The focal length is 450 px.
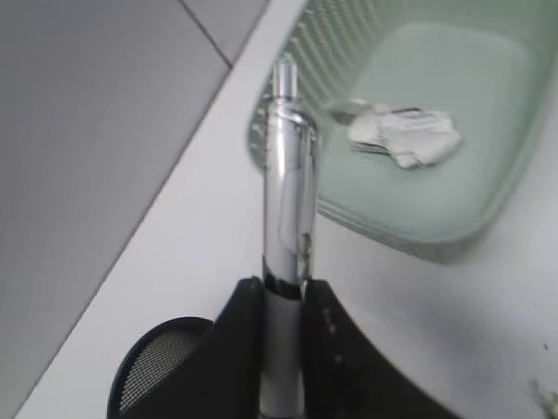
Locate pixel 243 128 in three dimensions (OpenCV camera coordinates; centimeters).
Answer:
(-3.0, -6.9, 38.4)

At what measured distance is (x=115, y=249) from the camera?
0.381m

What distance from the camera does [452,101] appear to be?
326 millimetres

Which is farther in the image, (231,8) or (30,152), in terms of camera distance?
(231,8)

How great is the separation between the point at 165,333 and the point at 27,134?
15.4cm

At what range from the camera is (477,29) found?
33.5cm

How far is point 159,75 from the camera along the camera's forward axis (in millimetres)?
349

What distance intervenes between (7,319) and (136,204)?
0.401 feet

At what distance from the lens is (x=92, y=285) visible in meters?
0.377

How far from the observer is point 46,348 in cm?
36.4

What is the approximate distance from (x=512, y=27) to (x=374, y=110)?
0.112 meters

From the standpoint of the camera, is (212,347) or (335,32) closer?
(212,347)

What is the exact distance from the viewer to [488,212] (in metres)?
0.213

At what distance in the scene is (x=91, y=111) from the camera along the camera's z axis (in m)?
0.312

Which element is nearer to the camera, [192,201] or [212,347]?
[212,347]

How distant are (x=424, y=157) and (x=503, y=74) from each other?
0.086 metres

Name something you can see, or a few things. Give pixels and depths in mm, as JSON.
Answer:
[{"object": "silver pen", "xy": [290, 218], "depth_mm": 105}]

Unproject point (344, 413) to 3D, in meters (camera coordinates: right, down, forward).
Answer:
(0.009, 0.029, 0.066)
